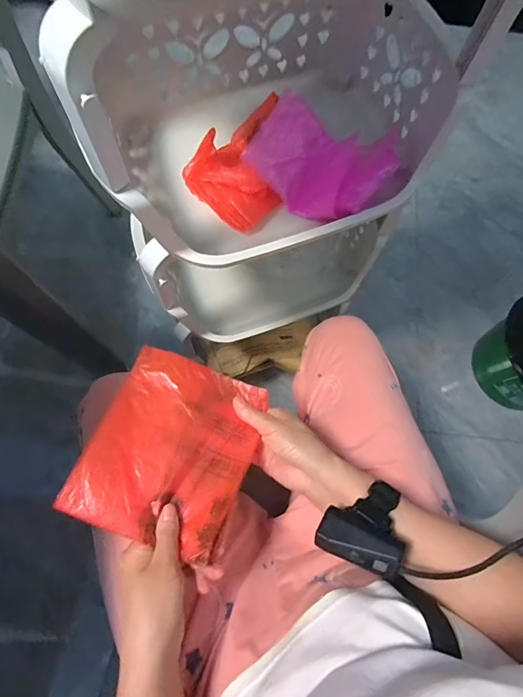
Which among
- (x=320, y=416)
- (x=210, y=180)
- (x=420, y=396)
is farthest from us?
(x=420, y=396)

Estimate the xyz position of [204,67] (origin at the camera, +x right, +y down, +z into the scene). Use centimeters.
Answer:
(-7.0, -34.4, 50.6)

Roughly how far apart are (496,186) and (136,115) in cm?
115.6

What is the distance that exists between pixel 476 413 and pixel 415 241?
19.78 inches

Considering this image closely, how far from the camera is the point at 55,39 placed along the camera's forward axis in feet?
0.820

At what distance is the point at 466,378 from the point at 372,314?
11.51 inches

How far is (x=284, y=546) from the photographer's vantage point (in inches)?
18.01

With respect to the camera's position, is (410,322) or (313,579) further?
(410,322)

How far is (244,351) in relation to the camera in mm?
854

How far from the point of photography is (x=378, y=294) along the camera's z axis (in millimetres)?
1104

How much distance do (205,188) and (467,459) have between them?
2.873 ft

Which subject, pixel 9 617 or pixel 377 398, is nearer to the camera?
pixel 377 398

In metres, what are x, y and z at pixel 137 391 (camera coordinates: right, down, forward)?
(-0.126, 0.044, 0.420)

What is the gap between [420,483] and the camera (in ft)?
1.515

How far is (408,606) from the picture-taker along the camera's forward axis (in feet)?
1.029

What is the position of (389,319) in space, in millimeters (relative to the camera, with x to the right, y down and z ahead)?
(338, -77, 1092)

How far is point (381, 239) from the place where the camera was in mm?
677

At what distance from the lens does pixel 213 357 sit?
865mm

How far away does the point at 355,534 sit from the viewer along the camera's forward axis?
0.343m

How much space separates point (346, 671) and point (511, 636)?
0.141 m

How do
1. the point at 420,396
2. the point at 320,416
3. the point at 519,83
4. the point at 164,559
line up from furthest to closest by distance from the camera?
the point at 519,83 > the point at 420,396 > the point at 320,416 > the point at 164,559

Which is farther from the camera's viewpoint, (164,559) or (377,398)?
(377,398)

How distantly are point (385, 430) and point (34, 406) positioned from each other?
3.180 feet
